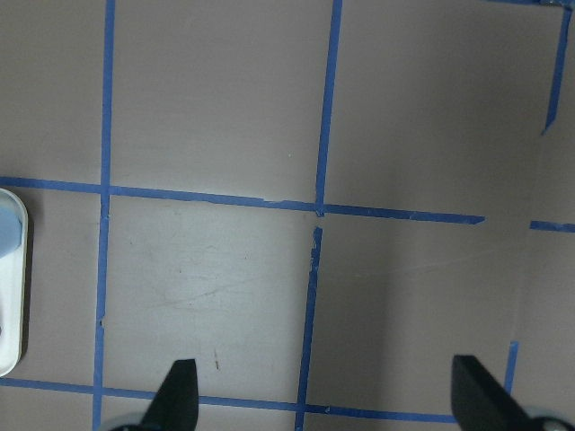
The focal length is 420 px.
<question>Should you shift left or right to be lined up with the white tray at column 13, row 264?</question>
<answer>Left</answer>
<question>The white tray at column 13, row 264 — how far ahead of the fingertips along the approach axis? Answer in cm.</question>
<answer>30.0 centimetres</answer>
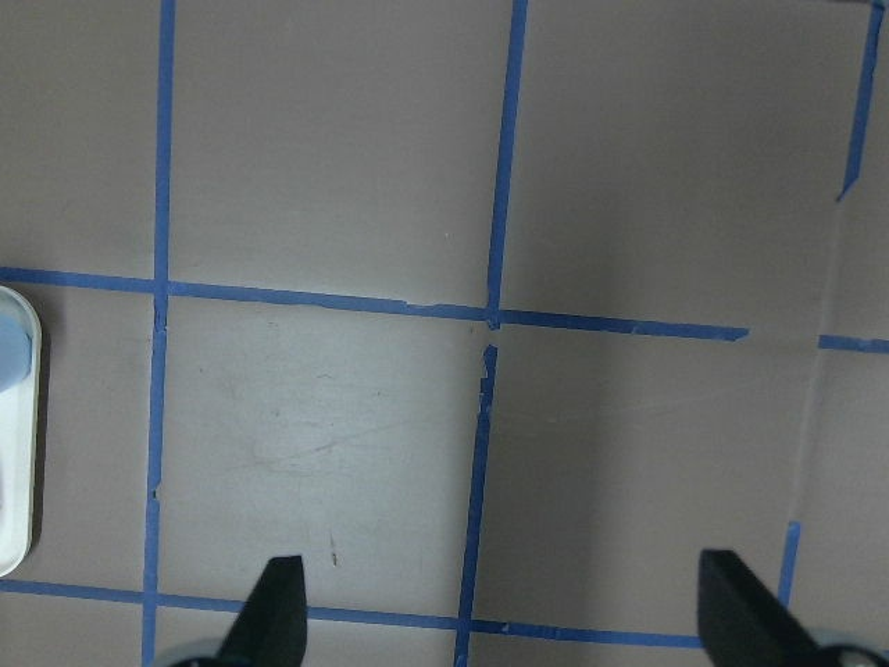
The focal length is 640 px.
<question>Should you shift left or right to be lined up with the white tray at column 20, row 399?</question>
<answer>Left</answer>
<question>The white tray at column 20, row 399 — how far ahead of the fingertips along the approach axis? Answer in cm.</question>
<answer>30.0 centimetres</answer>
